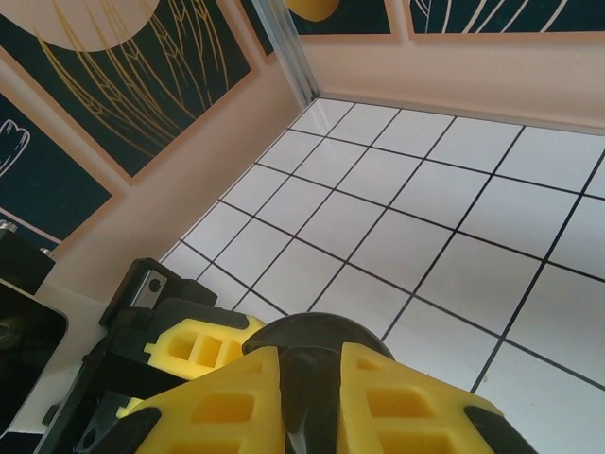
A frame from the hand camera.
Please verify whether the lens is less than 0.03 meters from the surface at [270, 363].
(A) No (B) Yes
(A) No
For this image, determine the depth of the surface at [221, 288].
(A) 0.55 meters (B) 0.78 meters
(A) 0.55 meters
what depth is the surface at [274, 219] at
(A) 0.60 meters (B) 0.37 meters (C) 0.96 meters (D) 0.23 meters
(A) 0.60 meters
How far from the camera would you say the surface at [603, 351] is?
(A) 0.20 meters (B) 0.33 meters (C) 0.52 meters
(B) 0.33 meters
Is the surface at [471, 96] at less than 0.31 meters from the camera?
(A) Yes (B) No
(B) No
